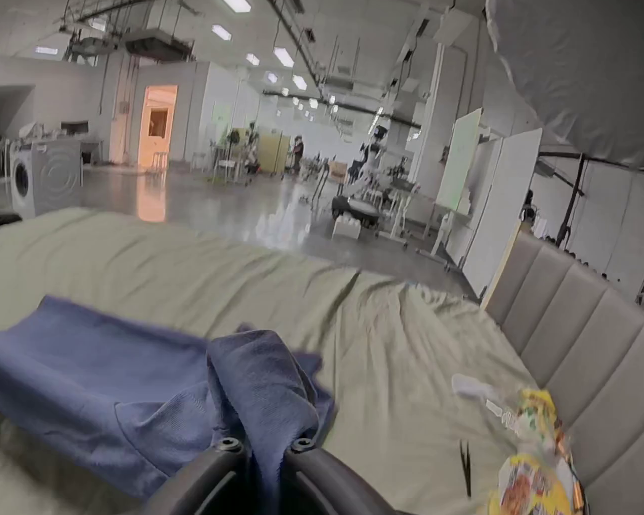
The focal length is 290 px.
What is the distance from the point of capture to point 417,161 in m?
5.45

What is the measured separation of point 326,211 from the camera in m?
4.76

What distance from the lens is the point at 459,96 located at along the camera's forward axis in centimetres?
496.7

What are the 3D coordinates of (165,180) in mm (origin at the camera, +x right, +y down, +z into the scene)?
(-2948, -1613, 4901)

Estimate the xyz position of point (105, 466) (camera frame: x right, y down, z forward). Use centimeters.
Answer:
(-19.1, 18.6, 15.4)

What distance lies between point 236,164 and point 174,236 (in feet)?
16.56

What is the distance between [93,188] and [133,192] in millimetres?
923

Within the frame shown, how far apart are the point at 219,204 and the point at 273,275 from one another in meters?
3.41

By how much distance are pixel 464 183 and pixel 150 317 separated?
12.255 feet

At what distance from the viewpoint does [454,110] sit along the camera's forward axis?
507.0cm

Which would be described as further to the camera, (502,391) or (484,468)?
(502,391)

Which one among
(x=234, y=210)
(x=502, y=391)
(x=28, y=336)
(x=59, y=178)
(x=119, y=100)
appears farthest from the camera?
(x=119, y=100)

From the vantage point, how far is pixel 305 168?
281.02 inches

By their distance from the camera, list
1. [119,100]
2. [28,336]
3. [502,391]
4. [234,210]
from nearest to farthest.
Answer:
[28,336]
[502,391]
[234,210]
[119,100]

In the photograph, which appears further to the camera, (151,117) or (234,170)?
(151,117)

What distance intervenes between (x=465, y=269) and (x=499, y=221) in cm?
81.2

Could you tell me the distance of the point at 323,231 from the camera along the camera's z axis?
3601mm

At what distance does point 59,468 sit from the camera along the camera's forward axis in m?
0.17

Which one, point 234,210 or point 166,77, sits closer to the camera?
point 234,210

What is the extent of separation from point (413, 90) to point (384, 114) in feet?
3.32

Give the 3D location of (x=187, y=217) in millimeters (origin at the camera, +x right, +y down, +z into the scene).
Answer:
(-1538, -505, 3060)

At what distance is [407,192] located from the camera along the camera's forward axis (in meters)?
3.98

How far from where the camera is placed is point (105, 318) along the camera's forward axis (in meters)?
0.42
